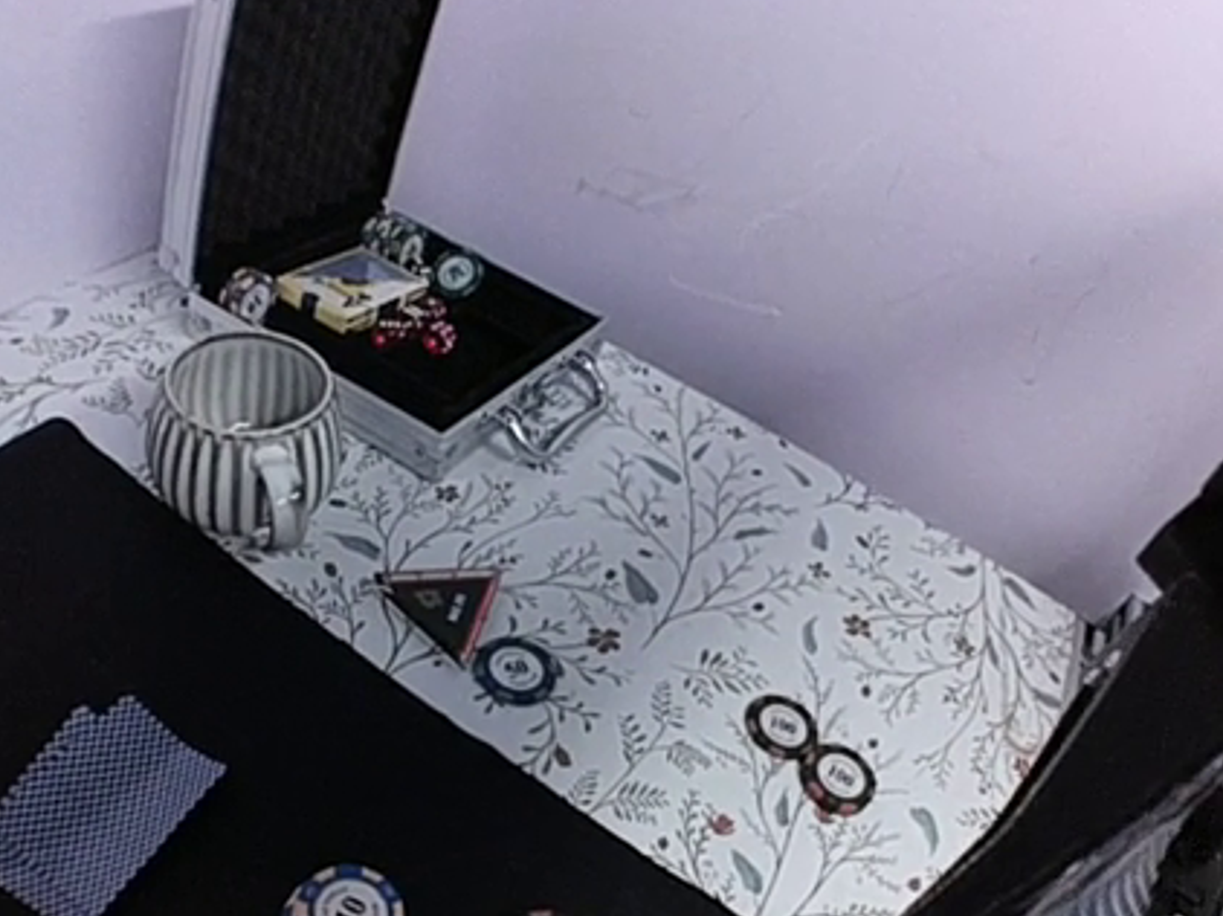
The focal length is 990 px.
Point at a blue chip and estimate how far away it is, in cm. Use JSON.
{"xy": [514, 668], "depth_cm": 47.3}
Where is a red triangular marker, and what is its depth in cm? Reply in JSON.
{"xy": [441, 601], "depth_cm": 48.6}
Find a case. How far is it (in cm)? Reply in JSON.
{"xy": [308, 44], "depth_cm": 52.0}
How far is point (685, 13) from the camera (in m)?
0.628
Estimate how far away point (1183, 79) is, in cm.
49.9
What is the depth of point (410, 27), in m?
0.597
